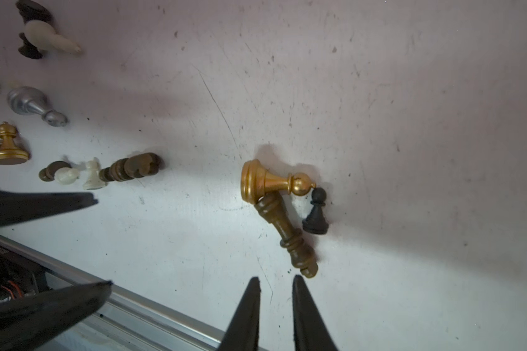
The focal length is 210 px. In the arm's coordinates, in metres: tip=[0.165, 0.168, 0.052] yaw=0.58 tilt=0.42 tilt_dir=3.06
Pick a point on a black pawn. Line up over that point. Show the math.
Black pawn: at (314, 224)
Going straight down, the gripper lands at: (300, 240)
Offset right in the image ≈ 0.008 m
Offset up in the image ≈ 0.013 m
Image right, in the arm's axes = (cos(yaw), sin(yaw)) = (cos(0.58), sin(0.58)) = (0.836, 0.548)
Image up, in the arm's axes = (-sin(yaw), cos(yaw)) = (-0.548, 0.836)
Move = offset right × image right + offset up × image up = 0.008 × (0.836, 0.548) + 0.013 × (-0.548, 0.836) = (0.000, 0.015) m
Goal = tip + move = (0.165, 0.168) + (0.000, 0.015) = (0.165, 0.183) m
Length of the move = √(0.000² + 0.015²) = 0.015 m
Lined up to begin with (within 0.02 m)? 0.015 < 0.02, so yes
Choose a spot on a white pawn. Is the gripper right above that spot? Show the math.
White pawn: at (92, 184)
Going straight down, the gripper lands at: (300, 240)
Offset right in the image ≈ -0.188 m
Offset up in the image ≈ 0.016 m
Image right, in the arm's axes = (cos(yaw), sin(yaw)) = (cos(0.58), sin(0.58)) = (0.836, 0.548)
Image up, in the arm's axes = (-sin(yaw), cos(yaw)) = (-0.548, 0.836)
Move = offset right × image right + offset up × image up = -0.188 × (0.836, 0.548) + 0.016 × (-0.548, 0.836) = (-0.166, -0.090) m
Goal = tip + move = (0.165, 0.168) + (-0.166, -0.090) = (-0.001, 0.078) m
Length of the move = √((-0.166)² + (-0.090)²) = 0.189 m
Lined up (within 0.02 m)? 0.189 ≥ 0.02, so no
